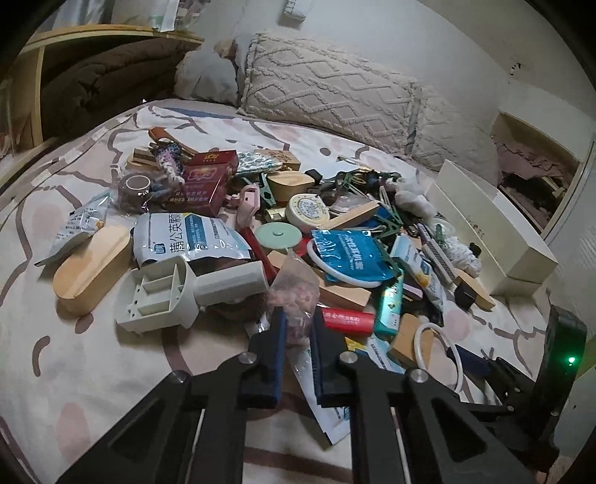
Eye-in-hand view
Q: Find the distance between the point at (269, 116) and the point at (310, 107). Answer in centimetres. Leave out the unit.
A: 14.5
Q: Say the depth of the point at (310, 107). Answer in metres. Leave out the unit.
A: 0.668
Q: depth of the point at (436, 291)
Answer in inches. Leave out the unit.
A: 8.5
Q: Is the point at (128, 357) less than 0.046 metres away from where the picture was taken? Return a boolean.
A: False
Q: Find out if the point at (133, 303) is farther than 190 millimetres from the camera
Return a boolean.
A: False
